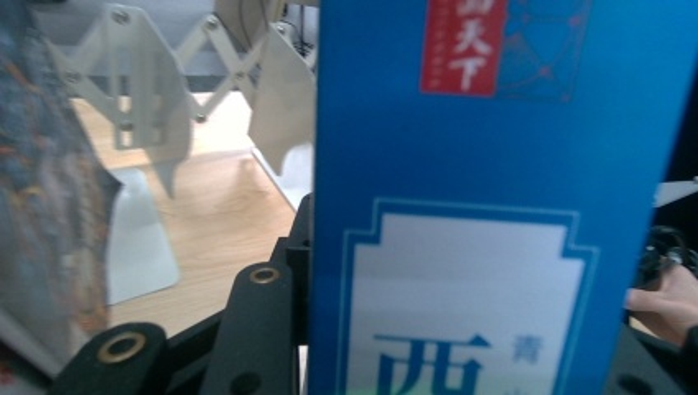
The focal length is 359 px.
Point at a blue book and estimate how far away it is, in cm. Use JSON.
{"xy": [484, 198], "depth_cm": 4.7}
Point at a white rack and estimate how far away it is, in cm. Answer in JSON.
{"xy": [140, 141], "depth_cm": 33.6}
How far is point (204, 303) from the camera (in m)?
0.289
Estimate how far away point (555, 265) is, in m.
0.048
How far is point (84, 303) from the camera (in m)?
0.215
